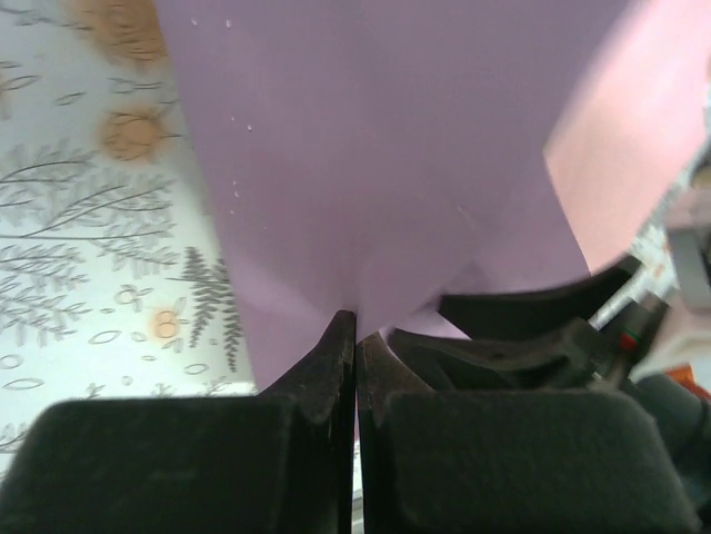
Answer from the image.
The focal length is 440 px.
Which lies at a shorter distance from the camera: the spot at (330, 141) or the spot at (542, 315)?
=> spot at (330, 141)
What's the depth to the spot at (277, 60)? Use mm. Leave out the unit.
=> 185
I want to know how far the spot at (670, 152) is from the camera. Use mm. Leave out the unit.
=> 451
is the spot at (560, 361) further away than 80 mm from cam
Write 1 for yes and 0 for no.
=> 1
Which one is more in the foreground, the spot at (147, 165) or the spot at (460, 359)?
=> spot at (147, 165)
